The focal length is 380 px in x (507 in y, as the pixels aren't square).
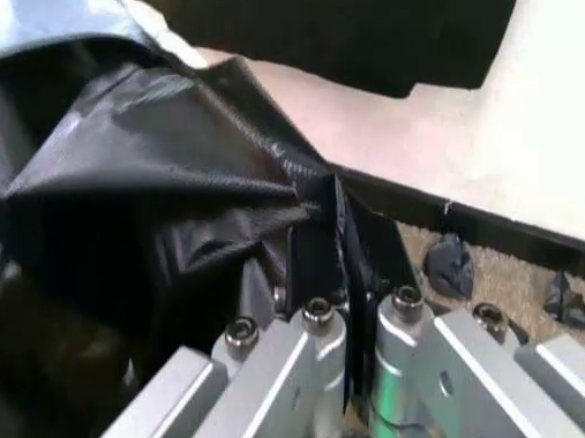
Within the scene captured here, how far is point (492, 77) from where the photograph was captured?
1.183ft

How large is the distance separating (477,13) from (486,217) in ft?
0.846

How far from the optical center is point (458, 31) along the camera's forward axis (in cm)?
29.1

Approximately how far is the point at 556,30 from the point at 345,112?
0.708 feet

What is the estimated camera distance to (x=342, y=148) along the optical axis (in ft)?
1.628

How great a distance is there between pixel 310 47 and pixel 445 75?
121mm

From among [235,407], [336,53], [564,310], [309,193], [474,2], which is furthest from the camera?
[564,310]

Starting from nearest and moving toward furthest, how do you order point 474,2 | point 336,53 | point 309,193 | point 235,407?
1. point 235,407
2. point 309,193
3. point 474,2
4. point 336,53

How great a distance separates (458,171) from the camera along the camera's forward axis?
1.480 feet

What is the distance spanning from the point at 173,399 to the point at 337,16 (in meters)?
0.295

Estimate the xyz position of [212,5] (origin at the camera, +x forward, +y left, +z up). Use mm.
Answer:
(348, 75, 152)

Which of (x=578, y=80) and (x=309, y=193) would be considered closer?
(x=309, y=193)

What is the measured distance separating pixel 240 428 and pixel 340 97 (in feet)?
1.332

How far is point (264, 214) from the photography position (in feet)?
0.427

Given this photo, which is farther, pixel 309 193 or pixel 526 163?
pixel 526 163

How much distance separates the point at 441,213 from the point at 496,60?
0.189 m

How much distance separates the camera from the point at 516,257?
498 mm

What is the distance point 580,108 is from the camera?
34.9 centimetres

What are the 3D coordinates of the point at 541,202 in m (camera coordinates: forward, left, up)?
(0.436, -0.293, 0.015)

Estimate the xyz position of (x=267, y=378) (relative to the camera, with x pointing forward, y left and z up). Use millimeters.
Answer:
(71, 5, -23)

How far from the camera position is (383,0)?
11.51 inches

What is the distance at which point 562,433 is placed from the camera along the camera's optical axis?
5.8 cm
